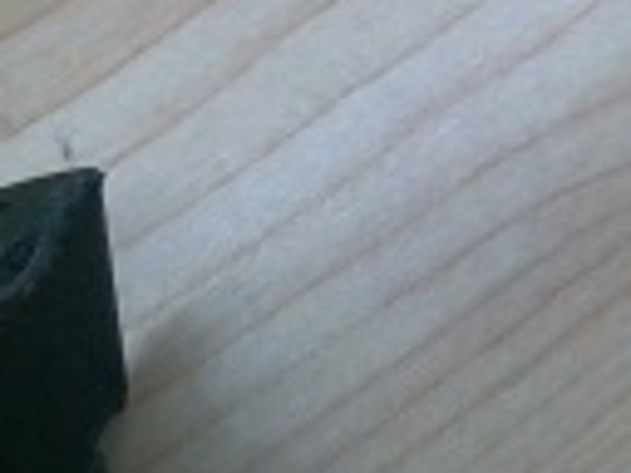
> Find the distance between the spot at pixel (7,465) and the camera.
Roughly 7.4 cm.
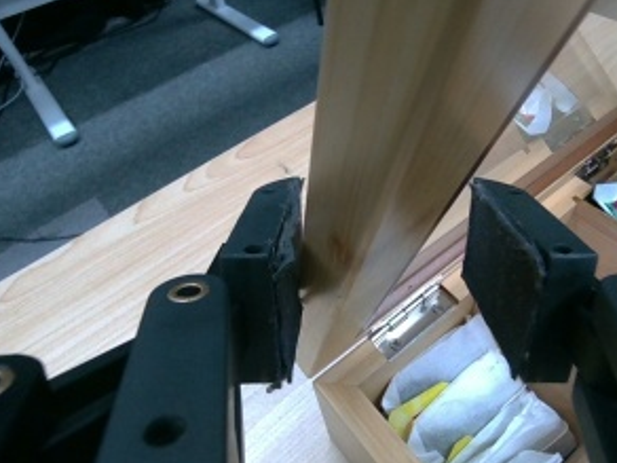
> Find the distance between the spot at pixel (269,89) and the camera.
Roughly 156.1 cm.
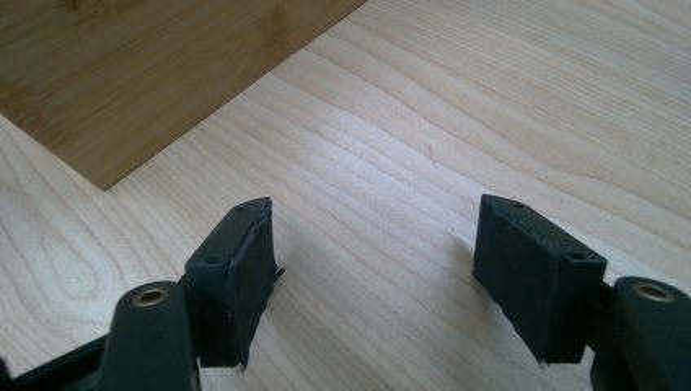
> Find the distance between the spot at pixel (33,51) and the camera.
Roughly 8.3 cm.
